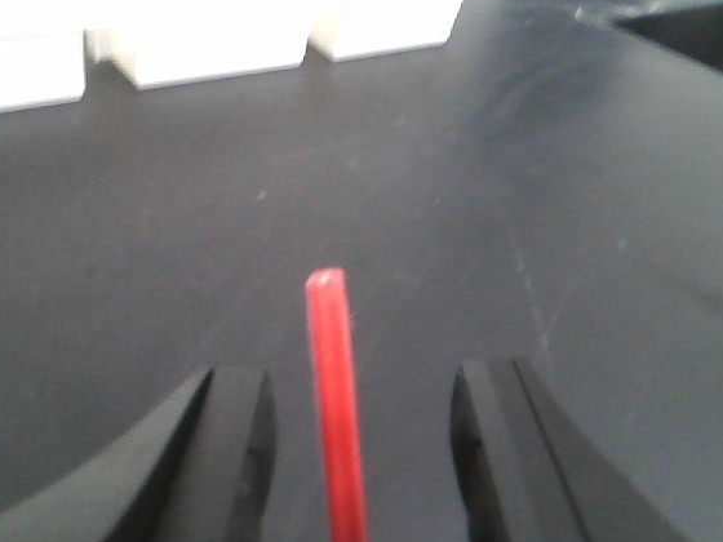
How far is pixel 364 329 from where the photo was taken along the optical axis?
0.28 metres

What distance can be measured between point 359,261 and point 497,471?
231 millimetres

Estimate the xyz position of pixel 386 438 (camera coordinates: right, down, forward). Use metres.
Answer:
(0.009, 0.061, 0.236)

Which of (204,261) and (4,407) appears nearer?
(4,407)

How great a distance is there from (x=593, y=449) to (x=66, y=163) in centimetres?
32.2

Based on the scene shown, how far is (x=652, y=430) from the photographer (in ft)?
0.85

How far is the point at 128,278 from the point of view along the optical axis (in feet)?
0.92

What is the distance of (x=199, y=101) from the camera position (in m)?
0.41

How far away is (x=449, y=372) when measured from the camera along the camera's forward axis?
0.27m

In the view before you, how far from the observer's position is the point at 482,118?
18.06 inches

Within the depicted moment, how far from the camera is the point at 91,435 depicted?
220mm

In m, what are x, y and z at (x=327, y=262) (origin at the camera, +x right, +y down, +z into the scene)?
(-0.017, -0.004, 0.308)

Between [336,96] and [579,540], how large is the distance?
411 millimetres

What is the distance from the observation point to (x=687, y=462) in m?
0.25

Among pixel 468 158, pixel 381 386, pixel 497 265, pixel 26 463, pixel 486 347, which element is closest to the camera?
pixel 26 463

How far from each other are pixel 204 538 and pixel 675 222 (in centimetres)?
38.3

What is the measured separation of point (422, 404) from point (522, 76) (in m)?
0.37

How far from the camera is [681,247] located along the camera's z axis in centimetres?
36.7

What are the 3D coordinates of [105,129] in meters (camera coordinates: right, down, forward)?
(-0.148, -0.082, 0.368)

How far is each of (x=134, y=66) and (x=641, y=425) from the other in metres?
0.35

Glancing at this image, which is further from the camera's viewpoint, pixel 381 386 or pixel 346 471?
pixel 381 386

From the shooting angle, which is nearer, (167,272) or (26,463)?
(26,463)

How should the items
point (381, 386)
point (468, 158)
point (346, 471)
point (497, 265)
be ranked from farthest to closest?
1. point (468, 158)
2. point (497, 265)
3. point (381, 386)
4. point (346, 471)
